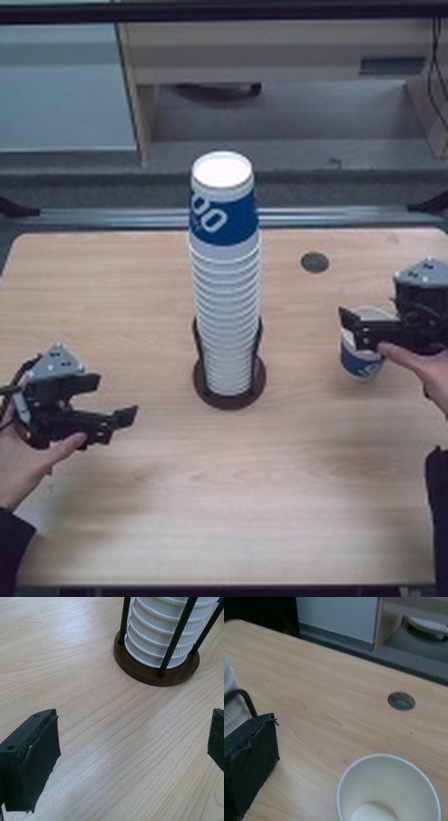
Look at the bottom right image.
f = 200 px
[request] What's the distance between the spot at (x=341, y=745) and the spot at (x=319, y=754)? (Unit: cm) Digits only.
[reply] 3.3
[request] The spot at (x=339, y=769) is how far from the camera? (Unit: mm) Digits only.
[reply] 271
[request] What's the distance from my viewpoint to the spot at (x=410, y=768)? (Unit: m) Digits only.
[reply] 0.182
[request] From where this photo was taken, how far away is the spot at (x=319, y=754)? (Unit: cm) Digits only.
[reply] 28.7
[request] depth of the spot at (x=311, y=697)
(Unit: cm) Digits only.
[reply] 37.2
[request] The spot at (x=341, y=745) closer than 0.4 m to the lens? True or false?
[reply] true
